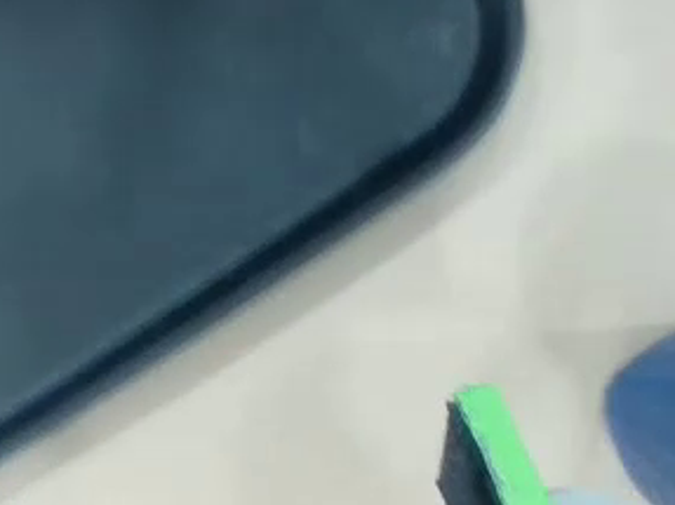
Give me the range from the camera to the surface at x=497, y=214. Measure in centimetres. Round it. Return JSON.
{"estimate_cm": 28}
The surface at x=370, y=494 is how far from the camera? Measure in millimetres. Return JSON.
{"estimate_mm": 272}
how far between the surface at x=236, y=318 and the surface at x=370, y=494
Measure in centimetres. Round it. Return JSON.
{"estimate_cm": 7}
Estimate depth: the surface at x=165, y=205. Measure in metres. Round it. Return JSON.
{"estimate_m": 0.27}
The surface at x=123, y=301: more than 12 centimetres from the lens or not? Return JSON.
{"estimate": true}
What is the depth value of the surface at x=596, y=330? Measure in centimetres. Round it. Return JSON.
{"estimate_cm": 27}
